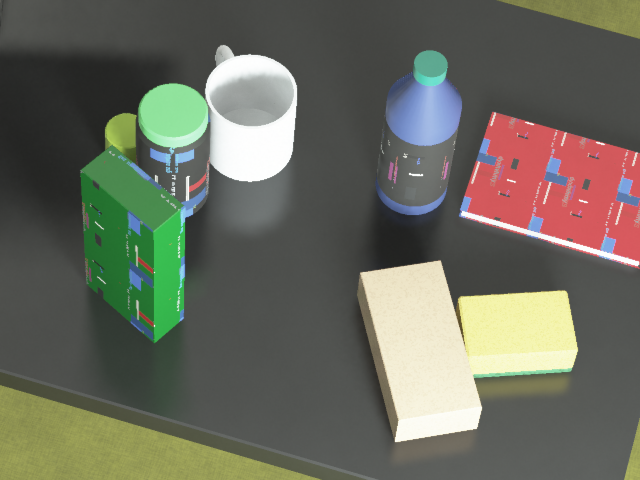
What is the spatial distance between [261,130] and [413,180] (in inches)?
5.88

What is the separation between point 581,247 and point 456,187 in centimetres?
13.5

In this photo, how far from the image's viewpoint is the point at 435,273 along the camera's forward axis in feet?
7.094

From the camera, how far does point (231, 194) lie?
2.246 metres

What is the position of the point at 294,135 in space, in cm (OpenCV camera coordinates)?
(-2.5, -10.2, 228.6)

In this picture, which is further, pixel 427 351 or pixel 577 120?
pixel 577 120

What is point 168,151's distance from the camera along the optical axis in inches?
83.73

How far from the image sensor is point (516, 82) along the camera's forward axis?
2336 mm

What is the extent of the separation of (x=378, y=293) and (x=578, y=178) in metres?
0.252

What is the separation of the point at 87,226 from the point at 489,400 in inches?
15.66

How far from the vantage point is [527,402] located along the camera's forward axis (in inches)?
84.38

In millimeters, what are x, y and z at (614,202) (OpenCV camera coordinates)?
(282, -36, 2252)

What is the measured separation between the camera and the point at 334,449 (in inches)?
82.93

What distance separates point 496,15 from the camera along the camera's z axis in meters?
2.379

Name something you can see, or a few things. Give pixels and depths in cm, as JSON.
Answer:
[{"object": "bottle", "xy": [418, 137], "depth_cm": 213.6}, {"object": "jar", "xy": [175, 142], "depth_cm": 211.7}]

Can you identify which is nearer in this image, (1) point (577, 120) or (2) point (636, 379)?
(2) point (636, 379)

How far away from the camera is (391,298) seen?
2.145m
